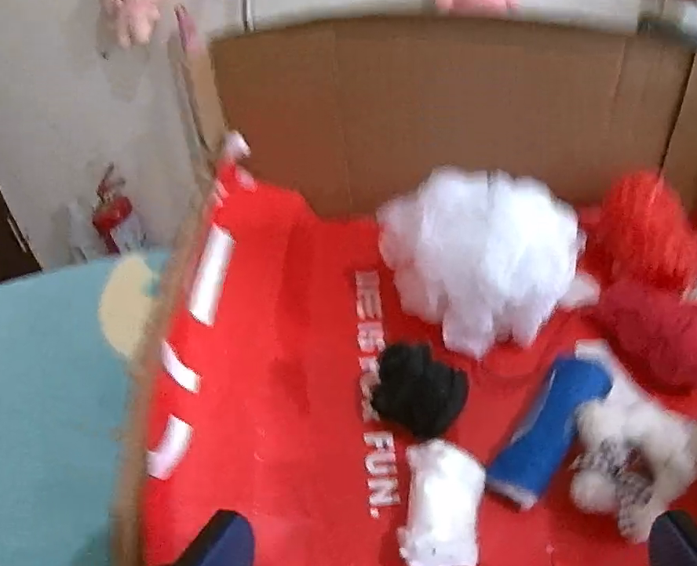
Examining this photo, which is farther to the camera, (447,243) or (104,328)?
(104,328)

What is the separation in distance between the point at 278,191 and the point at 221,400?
0.147 meters

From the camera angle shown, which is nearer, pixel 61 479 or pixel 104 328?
pixel 61 479

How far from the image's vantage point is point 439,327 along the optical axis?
0.246 meters

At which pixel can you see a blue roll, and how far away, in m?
[548,433], 0.174 m

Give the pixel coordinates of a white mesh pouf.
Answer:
[481,257]

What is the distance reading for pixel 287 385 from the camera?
0.714 feet

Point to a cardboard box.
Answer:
[450, 92]

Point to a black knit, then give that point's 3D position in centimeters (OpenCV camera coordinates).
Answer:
(422, 386), at (2.9, 4.2, 18.8)

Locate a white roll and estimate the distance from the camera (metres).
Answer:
(442, 516), 0.154 metres

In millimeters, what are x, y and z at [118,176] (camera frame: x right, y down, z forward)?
(-683, -334, 1285)

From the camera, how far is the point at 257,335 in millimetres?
226

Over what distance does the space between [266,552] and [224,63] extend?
24.2 centimetres

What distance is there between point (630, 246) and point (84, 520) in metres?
0.326

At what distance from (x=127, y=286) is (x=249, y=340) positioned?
14.0 cm

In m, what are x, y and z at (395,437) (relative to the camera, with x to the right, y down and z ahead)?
(0.020, 0.068, 0.203)

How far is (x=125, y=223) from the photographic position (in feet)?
4.258

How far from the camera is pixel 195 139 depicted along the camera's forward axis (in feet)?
4.003

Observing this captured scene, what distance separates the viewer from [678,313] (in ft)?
0.650

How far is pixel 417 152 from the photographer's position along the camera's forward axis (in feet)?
0.940

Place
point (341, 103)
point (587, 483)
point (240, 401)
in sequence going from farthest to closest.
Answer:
point (341, 103)
point (240, 401)
point (587, 483)

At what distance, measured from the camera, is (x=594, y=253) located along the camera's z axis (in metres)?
0.277
